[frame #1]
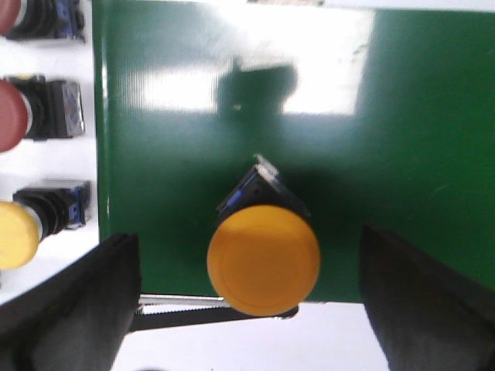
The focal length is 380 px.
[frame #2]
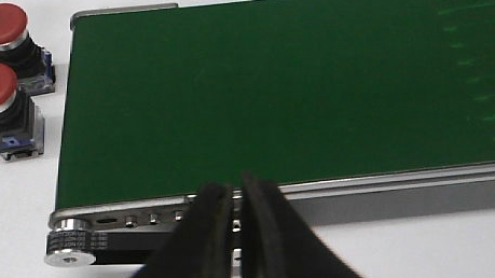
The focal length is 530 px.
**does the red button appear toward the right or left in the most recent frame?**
left

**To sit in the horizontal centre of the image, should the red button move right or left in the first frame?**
right

